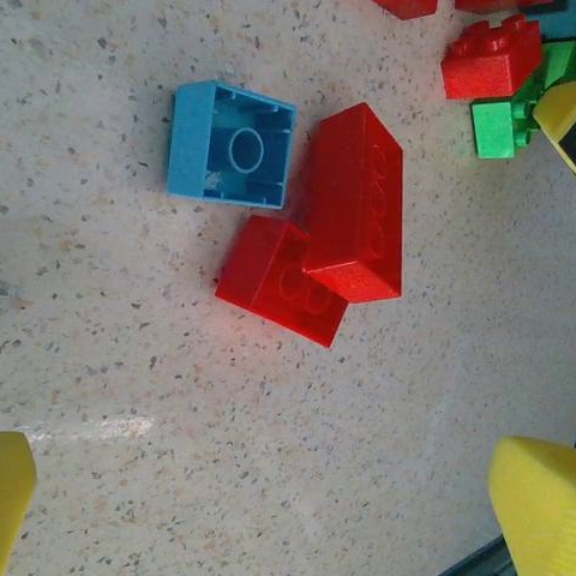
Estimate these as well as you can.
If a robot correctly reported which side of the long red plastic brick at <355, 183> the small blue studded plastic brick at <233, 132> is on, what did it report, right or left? left
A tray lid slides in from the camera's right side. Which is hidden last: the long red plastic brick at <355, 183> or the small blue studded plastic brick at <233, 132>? the small blue studded plastic brick
